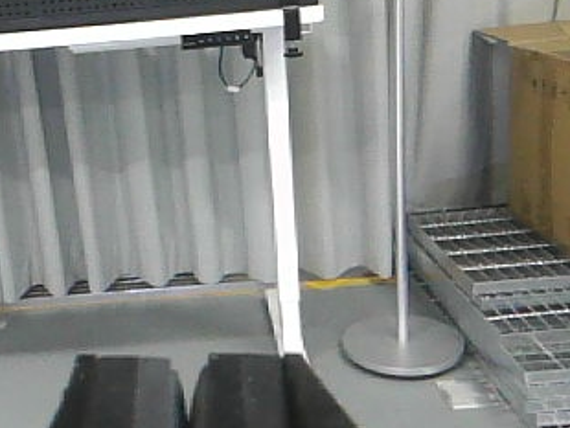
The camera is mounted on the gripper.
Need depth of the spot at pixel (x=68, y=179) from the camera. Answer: 2.40 meters
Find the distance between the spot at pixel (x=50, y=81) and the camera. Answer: 2.30 meters
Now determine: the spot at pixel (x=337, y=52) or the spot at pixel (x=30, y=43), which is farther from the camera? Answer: The spot at pixel (x=337, y=52)
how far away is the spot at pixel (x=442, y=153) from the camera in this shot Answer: 2.65 meters
